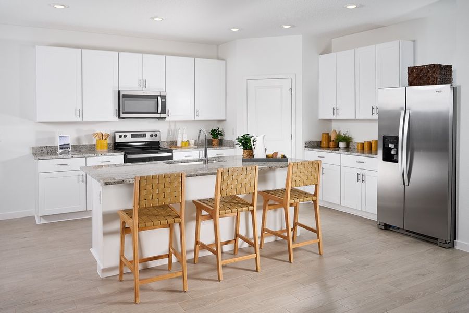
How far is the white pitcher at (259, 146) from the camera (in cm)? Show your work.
Edge pixels: (257, 135), (259, 158)
True size: about 24.0 cm
Size in pixels = sqrt((259 - 257)^2 + (158 - 135)^2) = 23 px
Focal length: about 400 px
Distance = focal length * true size / size in pixels = 400 * 24.0 / 23 = 417.4 cm
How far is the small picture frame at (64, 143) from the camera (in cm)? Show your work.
Edge pixels: (61, 135), (61, 152)
True size: about 24.3 cm
Size in pixels = 152 - 135 = 17 px
Distance = focal length * true size / size in pixels = 400 * 24.3 / 17 = 571.8 cm
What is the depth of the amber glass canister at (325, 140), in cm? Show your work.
Edge pixels: (326, 132), (324, 147)
True size: about 24.4 cm
Size in pixels = sqrt((326 - 324)^2 + (147 - 132)^2) = 15 px
Distance = focal length * true size / size in pixels = 400 * 24.4 / 15 = 650.7 cm
